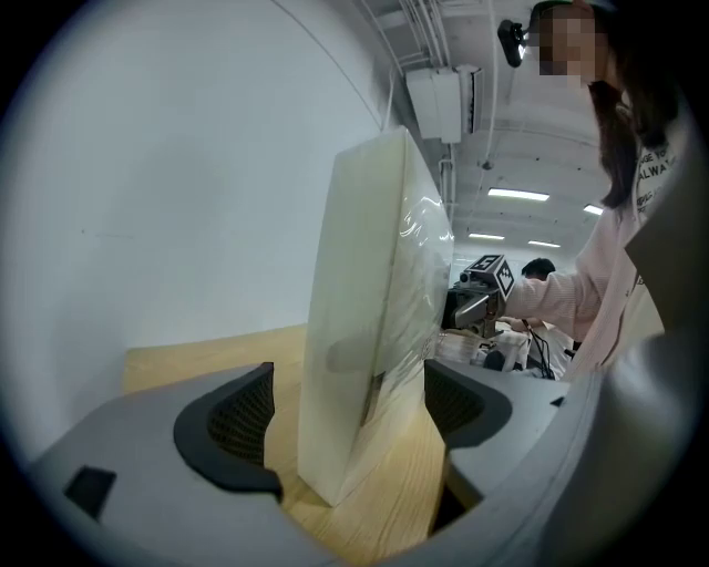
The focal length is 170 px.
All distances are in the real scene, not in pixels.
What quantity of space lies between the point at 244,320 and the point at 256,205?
0.34 metres

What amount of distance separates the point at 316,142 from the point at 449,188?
9.444ft

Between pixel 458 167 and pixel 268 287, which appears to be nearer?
pixel 268 287

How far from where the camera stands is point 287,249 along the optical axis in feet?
1.81

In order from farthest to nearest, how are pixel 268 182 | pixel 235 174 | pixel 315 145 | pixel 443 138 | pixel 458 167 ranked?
pixel 458 167
pixel 443 138
pixel 315 145
pixel 268 182
pixel 235 174

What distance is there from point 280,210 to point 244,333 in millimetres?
410

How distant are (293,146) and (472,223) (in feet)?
21.34

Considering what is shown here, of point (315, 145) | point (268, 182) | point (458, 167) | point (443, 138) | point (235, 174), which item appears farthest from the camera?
point (458, 167)

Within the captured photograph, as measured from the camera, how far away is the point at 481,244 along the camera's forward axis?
509.2cm

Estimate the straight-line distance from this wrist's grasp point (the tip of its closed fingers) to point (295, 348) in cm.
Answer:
42.7

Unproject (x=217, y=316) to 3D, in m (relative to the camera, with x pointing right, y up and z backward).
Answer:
(-0.365, -0.089, -0.372)

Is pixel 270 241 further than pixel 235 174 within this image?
Yes

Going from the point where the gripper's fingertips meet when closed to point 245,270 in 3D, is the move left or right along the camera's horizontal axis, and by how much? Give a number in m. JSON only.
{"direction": "left", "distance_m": 0.320}

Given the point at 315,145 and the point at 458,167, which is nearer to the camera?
the point at 315,145

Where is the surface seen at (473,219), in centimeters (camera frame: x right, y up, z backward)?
(415.5, 220.1, -487.6)

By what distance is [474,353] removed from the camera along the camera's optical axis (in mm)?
1536

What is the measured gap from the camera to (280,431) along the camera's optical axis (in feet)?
0.65

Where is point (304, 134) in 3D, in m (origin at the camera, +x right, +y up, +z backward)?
(-0.188, 0.563, -0.494)

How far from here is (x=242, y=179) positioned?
365 millimetres

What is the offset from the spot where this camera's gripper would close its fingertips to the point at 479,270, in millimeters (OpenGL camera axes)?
(232, 77, -166)

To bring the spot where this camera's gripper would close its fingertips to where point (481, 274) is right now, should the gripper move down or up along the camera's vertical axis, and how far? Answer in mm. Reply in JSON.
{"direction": "up", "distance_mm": 70}

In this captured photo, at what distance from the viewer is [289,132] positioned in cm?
44.2

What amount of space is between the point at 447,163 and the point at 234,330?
2976mm

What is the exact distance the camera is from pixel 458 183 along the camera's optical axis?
11.249 ft

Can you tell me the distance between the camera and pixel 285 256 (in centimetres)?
55.0

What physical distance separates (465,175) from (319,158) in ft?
13.76

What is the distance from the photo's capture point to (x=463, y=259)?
5477mm
